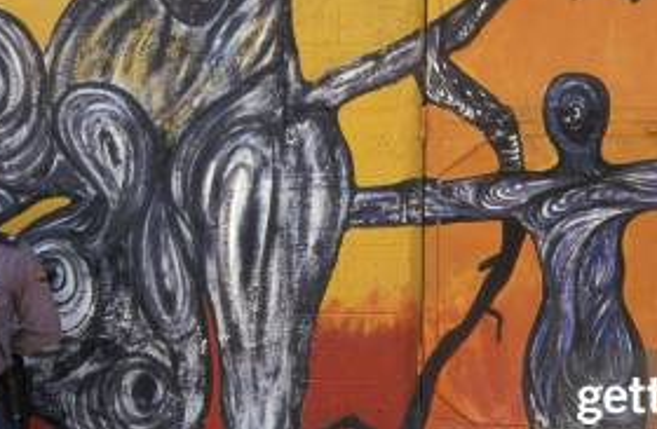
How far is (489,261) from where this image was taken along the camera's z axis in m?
4.43

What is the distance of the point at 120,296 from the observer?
4.65 metres

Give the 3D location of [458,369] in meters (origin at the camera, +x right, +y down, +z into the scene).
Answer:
(0.51, 0.60, 4.43)

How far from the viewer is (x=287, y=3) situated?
4565 millimetres

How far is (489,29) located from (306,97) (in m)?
0.76

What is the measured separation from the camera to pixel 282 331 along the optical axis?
4548 millimetres

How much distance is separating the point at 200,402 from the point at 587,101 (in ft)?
6.29

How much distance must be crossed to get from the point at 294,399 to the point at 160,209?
0.92 metres

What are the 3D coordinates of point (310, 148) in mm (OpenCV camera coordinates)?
(-66, -256, 4542)

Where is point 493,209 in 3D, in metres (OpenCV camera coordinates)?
(0.64, -0.02, 4.42)

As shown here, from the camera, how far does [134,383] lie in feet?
15.2

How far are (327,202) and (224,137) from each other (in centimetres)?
48

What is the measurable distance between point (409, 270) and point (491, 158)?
539 millimetres

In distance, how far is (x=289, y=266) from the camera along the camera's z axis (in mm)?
4549

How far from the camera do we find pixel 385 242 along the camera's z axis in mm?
4484

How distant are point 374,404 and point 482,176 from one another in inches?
38.7

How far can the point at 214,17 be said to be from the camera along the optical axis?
15.1 feet

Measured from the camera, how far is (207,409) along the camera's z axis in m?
4.59
